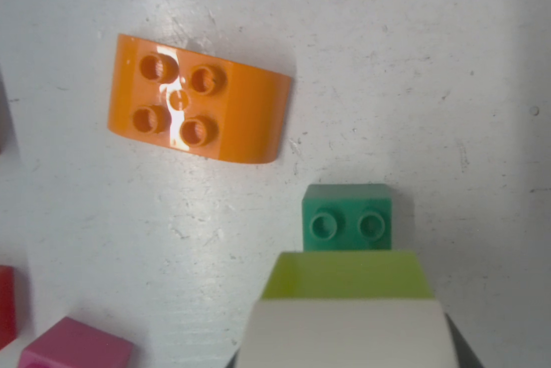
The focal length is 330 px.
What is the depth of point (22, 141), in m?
0.133
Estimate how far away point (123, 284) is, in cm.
13.9
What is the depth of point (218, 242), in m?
0.137
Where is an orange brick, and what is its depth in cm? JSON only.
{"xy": [197, 98], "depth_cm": 11.4}
